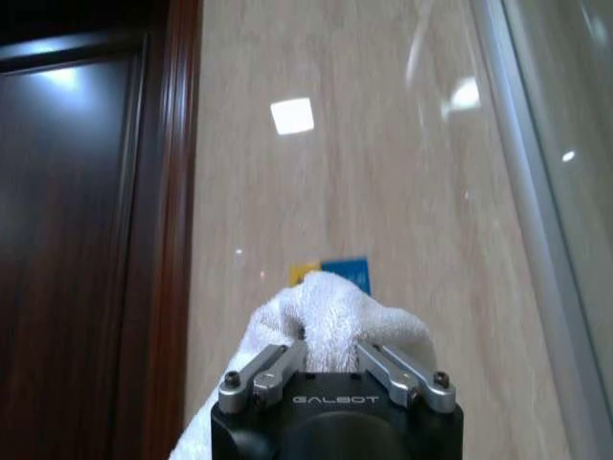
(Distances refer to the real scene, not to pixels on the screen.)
Q1. From the spot at pixel (506, 367), how far is the spot at pixel (56, 68)?
A1. Best guess: 104.3 centimetres.

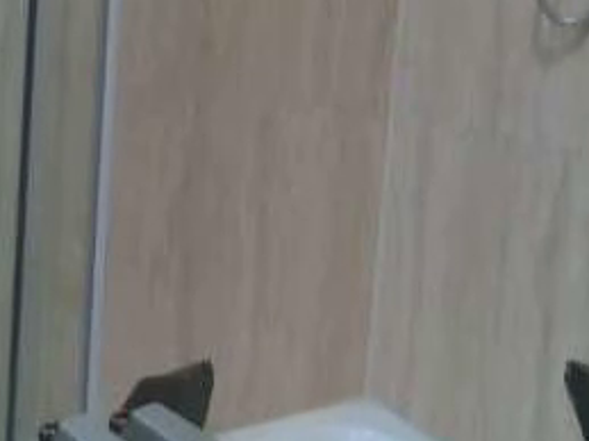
Q2. From the spot at pixel (496, 169), how far is the spot at pixel (292, 396)?
A2. Best guess: 50.9 centimetres.

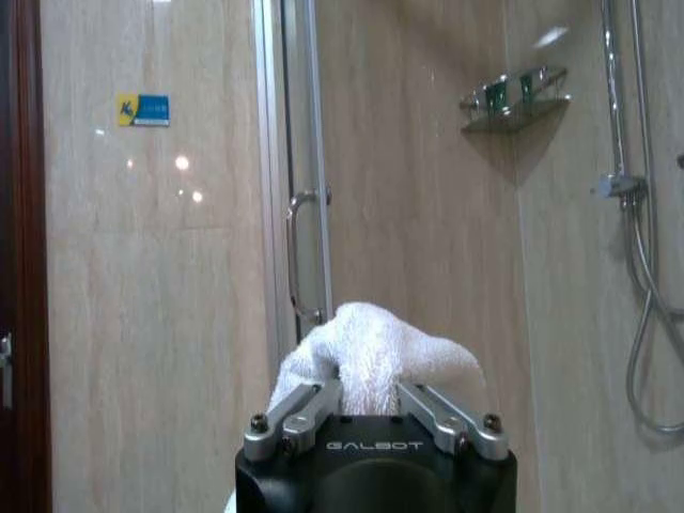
Q3. From the spot at pixel (355, 266), how far is the spot at pixel (70, 271)?
A3. Best guess: 73.0 centimetres.

